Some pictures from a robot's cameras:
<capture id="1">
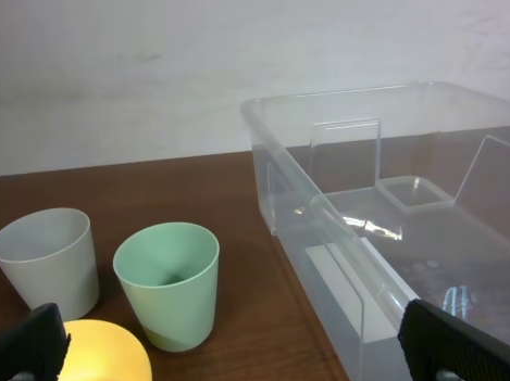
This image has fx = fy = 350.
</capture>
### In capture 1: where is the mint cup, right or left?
left

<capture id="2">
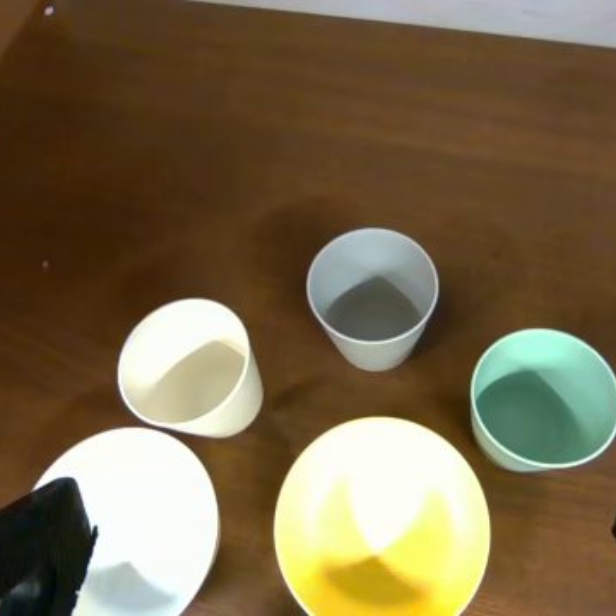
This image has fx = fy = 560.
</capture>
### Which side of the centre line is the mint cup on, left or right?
right

